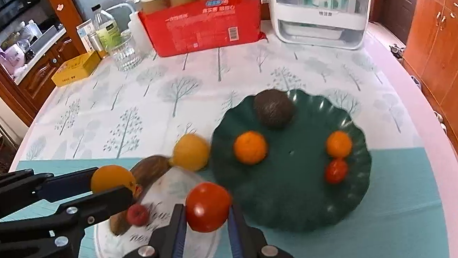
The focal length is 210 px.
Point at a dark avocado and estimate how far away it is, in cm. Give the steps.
Location: (274, 108)
Endpoints: (268, 89), (281, 128)
Size in pixels = sqrt((281 - 268)^2 + (128 - 89)^2) = 41 px
True size ≈ 6.2 cm
Distance from the camera = focal length * true size / size in pixels = 210 * 6.2 / 41 = 31.8 cm
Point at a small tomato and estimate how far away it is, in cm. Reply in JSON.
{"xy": [336, 170], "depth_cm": 24.4}
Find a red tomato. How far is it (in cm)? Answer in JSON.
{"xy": [207, 207], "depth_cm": 11.6}
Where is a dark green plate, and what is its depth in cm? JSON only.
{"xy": [297, 204], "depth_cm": 25.7}
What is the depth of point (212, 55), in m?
0.492
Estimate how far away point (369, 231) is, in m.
0.216
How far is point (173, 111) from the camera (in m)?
0.406
